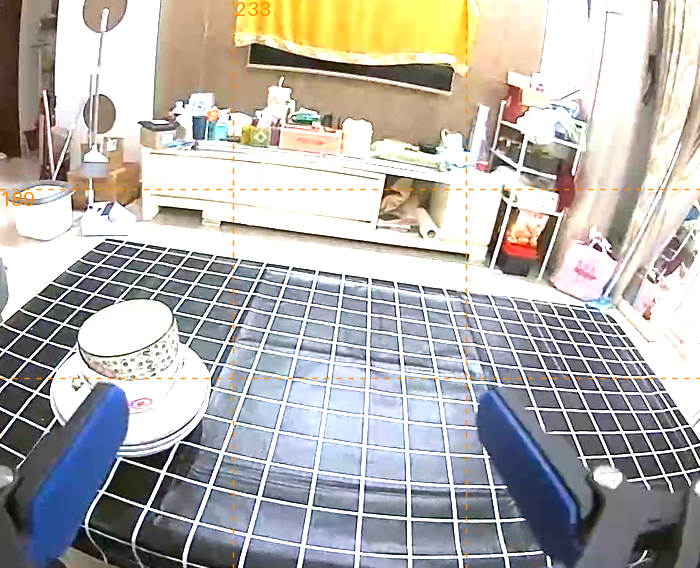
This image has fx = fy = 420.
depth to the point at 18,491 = 0.2 ft.
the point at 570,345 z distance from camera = 2.3 ft.
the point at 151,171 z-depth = 5.9 ft.
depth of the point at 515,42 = 6.0 ft.
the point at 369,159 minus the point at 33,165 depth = -2.2 ft.
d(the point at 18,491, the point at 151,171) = 6.7 ft.
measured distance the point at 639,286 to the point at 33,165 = 14.1 ft.
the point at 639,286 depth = 6.3 ft.
